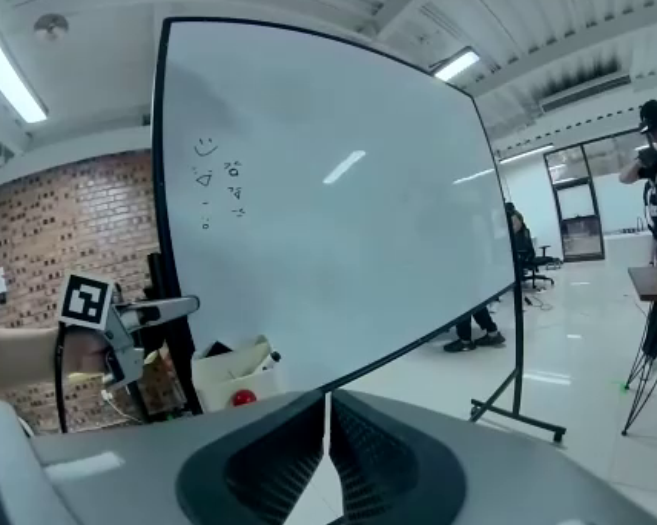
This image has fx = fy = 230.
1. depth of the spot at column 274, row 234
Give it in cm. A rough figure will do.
Approximately 39 centimetres.
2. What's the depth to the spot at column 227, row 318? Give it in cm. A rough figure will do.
It's about 34 centimetres away.
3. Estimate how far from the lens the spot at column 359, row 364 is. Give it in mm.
It's 435 millimetres away.
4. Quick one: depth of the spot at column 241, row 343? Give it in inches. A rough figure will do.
Approximately 14 inches.
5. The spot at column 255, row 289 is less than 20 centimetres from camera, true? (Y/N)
N
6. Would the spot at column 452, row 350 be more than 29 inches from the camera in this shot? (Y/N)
Y
